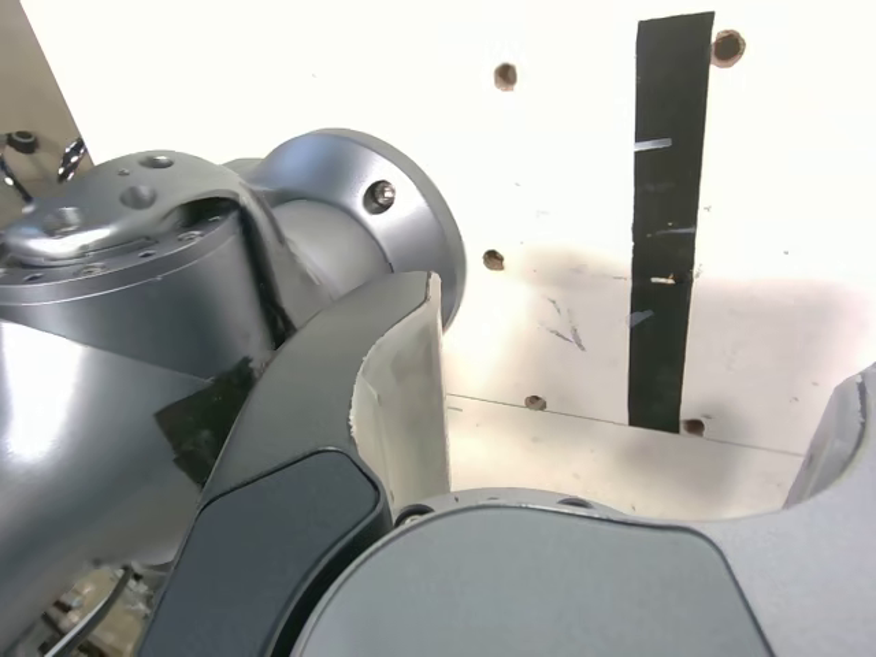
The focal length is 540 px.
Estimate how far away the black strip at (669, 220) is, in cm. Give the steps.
Physical size ~ 2.0 cm
Opposite edges: (633, 218), (697, 223)
Size in pixels = sqrt((697 - 633)**2 + (223 - 218)**2) = 64 px
Depth = focal length * physical size / size in pixels = 540 * 2.0 / 64 = 16.9 cm
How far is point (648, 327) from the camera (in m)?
0.200
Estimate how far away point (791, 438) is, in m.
0.198
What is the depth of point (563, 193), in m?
0.188
